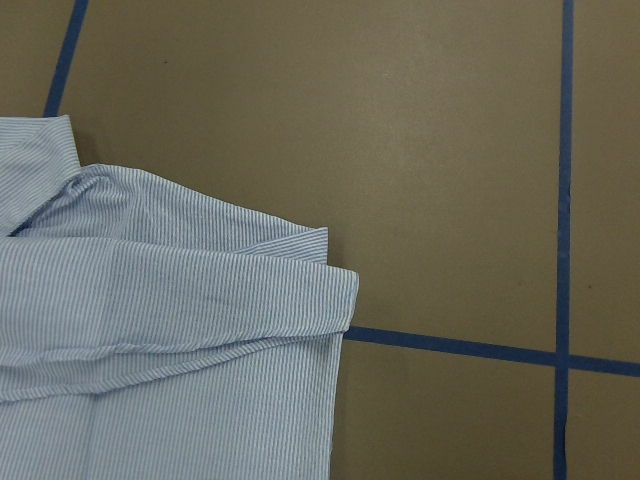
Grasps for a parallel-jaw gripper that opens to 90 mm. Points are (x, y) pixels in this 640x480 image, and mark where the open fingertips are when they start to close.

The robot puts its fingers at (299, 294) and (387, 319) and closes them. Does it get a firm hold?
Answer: No

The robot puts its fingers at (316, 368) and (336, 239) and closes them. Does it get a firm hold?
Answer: Yes

